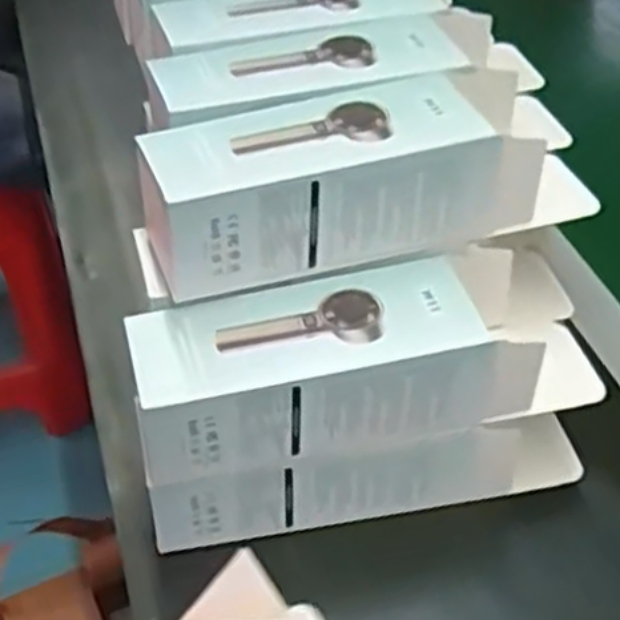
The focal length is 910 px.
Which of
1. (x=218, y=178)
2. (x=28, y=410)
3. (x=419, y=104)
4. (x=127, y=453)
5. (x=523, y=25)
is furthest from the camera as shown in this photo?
(x=523, y=25)

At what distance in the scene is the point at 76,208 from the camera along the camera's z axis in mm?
673

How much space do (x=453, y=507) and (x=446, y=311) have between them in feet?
0.400

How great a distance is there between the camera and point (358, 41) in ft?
1.569

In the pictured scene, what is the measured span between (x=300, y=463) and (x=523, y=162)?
0.180 metres

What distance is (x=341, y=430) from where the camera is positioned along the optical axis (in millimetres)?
428

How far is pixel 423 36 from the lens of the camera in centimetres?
49.1

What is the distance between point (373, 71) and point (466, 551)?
0.254m

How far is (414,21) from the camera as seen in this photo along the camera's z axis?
1.647 ft

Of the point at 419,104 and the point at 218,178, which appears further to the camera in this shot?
the point at 419,104

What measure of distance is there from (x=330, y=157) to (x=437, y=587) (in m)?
0.226

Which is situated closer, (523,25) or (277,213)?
(277,213)

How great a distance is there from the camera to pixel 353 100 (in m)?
0.447

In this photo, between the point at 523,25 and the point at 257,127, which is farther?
the point at 523,25

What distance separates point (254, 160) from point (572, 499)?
0.256 metres

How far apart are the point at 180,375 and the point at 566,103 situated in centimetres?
136.0

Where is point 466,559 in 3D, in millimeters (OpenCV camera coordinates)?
(81, 131, 482)

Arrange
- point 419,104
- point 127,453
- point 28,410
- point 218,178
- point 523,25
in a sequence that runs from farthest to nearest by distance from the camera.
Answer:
point 523,25
point 28,410
point 127,453
point 419,104
point 218,178

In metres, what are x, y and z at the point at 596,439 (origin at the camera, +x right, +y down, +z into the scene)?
(0.160, 0.073, 0.525)

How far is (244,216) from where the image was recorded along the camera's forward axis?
40.1 centimetres

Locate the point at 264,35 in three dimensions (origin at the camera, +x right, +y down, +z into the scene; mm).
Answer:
(-25, -148, 488)

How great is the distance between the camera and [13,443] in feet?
4.428

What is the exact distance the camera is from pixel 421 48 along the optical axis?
483mm
